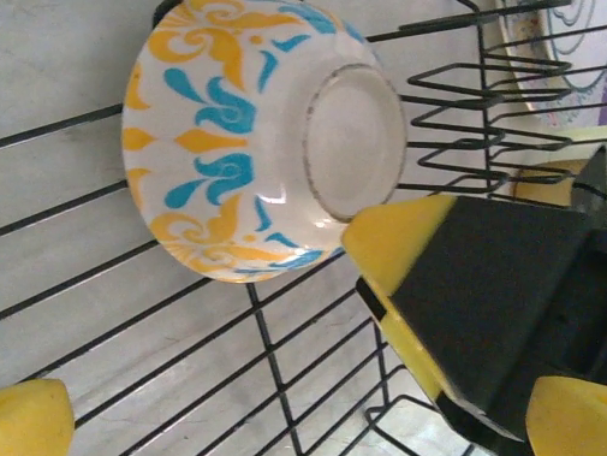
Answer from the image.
How far is the bowl at [255, 129] from where the picture was taken? Answer in cm. Spell it out.
Answer: Fourteen centimetres
Measure the straight-line distance from the point at [198, 416] to the bowl at [255, 129]. Answer in cm. Spell it out.
Answer: Sixteen centimetres
Am I right that the point at [528, 296] is closer to the camera than the point at [198, 416], or not? Answer yes or no.
Answer: Yes
How much distance separates the camera from the point at [426, 261]? Answer in cm. Spell it out.
Answer: Thirteen centimetres
